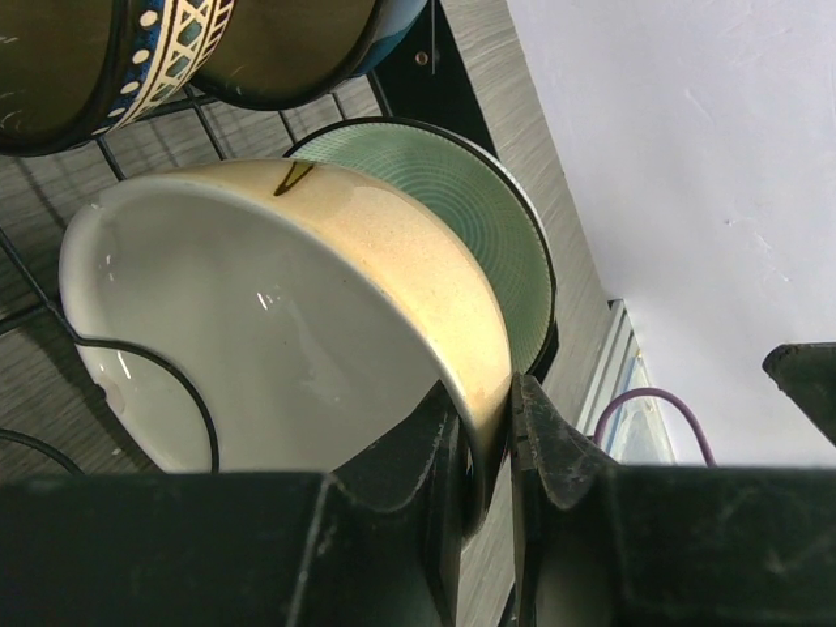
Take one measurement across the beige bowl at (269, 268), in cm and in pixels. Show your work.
Actual size ≈ 10.7 cm
Edge pixels: (61, 265), (510, 373)
Size in pixels = √((510 − 61)² + (373 − 265)²) = 462 px
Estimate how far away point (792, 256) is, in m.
0.555
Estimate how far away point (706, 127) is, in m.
0.514
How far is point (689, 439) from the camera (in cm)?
72.4
